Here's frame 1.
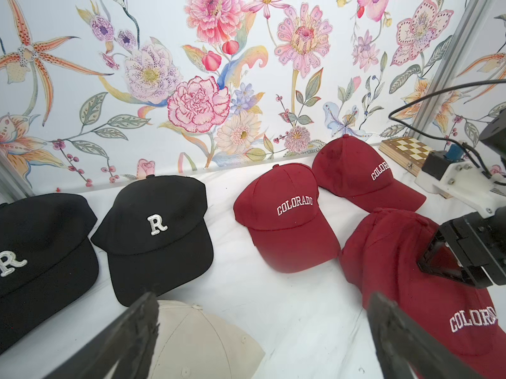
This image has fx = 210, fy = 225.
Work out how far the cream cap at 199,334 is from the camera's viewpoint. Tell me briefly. About 23.2 cm from the camera.
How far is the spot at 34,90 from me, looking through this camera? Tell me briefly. About 44.1 cm from the camera.
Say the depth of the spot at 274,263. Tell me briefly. 37.3 cm from the camera.
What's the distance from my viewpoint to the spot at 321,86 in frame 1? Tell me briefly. Depth: 59.0 cm.
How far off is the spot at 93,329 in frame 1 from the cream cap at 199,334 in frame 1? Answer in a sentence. It's about 19.5 cm.
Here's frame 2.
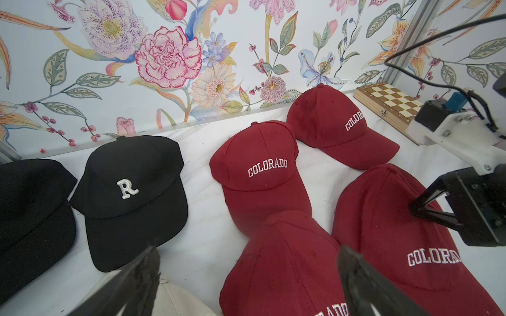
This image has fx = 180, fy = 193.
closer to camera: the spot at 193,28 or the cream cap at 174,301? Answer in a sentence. The cream cap at 174,301 is in front.
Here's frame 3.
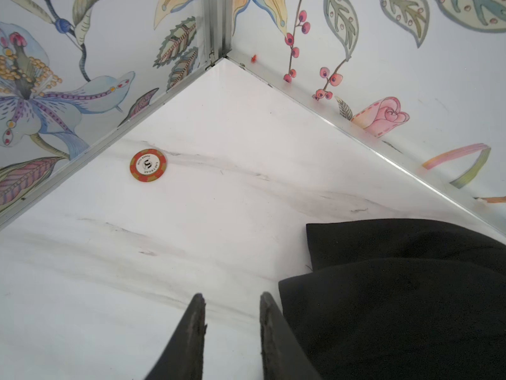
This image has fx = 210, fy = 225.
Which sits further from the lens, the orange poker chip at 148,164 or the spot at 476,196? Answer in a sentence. The spot at 476,196 is the farther one.
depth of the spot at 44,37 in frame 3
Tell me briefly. Somewhere near 18.2 cm.
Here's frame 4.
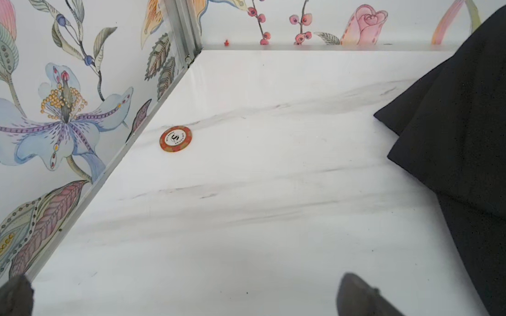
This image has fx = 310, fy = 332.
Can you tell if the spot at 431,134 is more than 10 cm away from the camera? Yes.
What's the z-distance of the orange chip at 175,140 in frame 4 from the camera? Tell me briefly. Estimated at 35.3 cm.
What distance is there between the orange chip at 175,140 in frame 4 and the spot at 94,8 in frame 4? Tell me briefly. approx 18.8 cm
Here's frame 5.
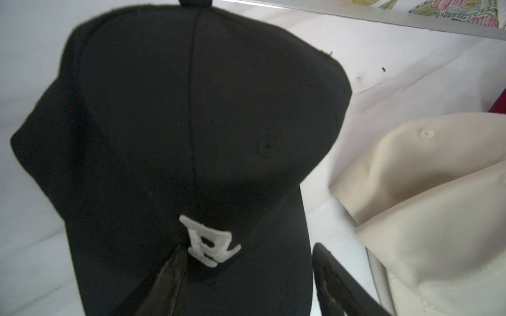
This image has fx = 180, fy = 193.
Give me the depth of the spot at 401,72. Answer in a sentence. It's 21.5 cm away.
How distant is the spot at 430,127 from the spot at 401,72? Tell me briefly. Just about 11.1 cm.
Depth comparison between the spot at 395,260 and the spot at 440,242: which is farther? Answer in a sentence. It would be the spot at 395,260.
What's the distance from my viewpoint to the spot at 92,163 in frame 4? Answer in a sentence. I'd estimate 38.3 cm.
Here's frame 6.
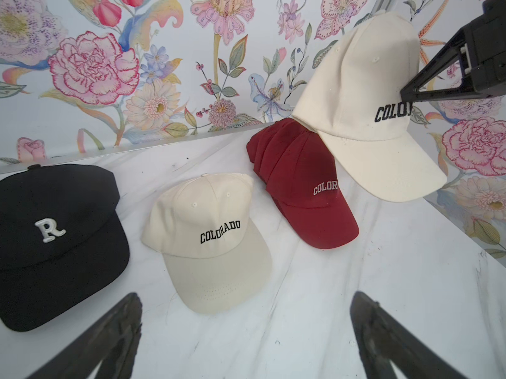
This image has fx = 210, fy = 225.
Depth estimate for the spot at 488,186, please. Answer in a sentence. The spot at 488,186 sits about 54.5 cm away.
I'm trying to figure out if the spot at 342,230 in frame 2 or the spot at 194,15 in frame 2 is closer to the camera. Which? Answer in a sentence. The spot at 342,230 in frame 2 is closer.
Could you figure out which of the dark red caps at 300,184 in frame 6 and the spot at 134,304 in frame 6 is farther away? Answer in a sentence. The dark red caps at 300,184 in frame 6 lies farther out.
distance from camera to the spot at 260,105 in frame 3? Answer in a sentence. Its depth is about 29.2 cm.
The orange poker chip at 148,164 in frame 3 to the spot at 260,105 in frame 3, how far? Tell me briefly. Looks like 16.4 cm.
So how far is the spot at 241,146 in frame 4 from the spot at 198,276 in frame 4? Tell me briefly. Somewhere around 13.7 cm.
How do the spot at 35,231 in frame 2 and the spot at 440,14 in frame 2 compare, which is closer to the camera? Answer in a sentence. Pretty sure it's the spot at 35,231 in frame 2.
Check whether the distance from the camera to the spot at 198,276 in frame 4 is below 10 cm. No.
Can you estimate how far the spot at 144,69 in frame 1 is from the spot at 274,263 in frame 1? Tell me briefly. roughly 46.5 cm
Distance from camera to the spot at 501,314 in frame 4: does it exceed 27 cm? No.
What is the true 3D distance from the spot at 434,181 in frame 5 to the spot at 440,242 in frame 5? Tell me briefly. Best guess: 4.0 cm.
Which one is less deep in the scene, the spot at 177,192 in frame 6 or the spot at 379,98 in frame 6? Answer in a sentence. It's the spot at 379,98 in frame 6.
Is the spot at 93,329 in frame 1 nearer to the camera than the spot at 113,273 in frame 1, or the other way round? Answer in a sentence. It looks like the spot at 93,329 in frame 1 is nearer.
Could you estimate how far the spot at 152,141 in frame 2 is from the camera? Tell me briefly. Roughly 34.7 cm.
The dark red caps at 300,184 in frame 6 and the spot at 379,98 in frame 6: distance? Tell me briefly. Around 19.7 cm, point to point.
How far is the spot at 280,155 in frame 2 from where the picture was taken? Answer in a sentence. Its depth is about 33.7 cm.
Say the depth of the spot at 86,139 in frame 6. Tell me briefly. Close to 48.3 cm.
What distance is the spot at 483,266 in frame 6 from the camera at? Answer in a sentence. The spot at 483,266 in frame 6 sits about 49.4 cm away.
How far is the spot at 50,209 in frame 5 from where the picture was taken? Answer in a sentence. That's 12.1 cm.
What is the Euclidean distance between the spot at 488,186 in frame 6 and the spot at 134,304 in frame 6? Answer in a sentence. The distance is about 78.3 cm.
